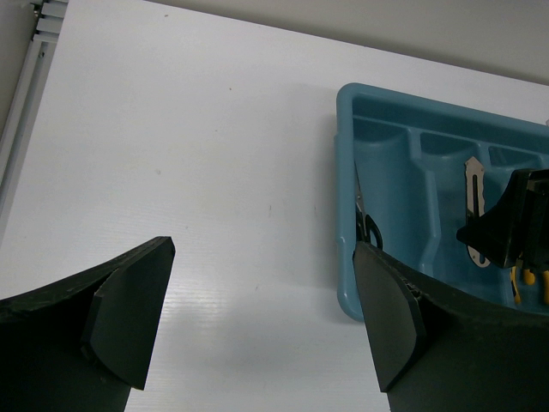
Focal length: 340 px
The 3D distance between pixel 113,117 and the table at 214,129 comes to 13.2 cm.
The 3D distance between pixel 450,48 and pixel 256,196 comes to 45.6 cm.
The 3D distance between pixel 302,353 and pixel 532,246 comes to 26.7 cm.
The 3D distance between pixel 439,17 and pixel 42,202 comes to 63.1 cm.
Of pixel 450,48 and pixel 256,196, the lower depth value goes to pixel 256,196.
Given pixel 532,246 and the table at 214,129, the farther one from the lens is the table at 214,129.
